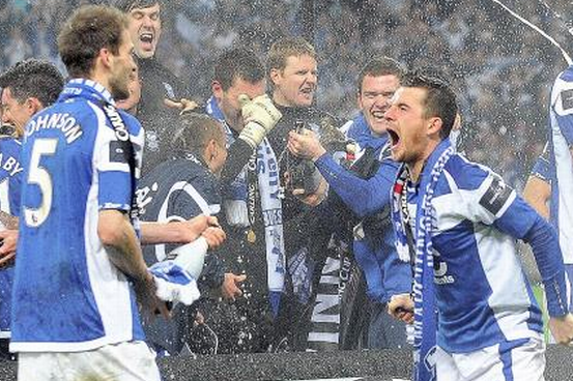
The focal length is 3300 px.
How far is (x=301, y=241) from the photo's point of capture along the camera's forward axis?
18758 millimetres

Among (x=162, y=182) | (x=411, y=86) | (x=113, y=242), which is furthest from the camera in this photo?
(x=162, y=182)

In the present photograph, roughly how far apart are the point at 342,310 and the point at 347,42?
1529 millimetres

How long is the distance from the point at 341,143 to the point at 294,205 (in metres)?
0.45

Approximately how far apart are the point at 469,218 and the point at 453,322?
0.42 m

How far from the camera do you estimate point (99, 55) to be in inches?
435

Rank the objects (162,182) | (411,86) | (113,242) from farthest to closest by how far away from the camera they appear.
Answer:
(162,182), (411,86), (113,242)

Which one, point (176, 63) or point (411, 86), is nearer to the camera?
point (411, 86)

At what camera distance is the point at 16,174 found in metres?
17.0

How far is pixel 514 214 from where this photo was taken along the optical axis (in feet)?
39.3

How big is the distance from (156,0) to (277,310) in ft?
6.17

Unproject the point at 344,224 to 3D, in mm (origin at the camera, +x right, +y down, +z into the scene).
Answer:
(333, 193, 18918)

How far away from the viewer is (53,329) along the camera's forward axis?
10.8m

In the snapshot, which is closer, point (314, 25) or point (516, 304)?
point (516, 304)

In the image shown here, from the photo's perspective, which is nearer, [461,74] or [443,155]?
[443,155]

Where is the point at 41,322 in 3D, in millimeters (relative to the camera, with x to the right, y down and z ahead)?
(-805, 435, 10858)

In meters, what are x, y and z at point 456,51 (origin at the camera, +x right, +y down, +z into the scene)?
(1.00, -0.82, 19.31)

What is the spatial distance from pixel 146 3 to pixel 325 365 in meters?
2.26

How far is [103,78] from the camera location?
11.1 meters

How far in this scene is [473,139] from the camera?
1946cm

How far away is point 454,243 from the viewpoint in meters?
12.1

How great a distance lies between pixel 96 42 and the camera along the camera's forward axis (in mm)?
11035

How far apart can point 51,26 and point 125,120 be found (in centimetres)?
709
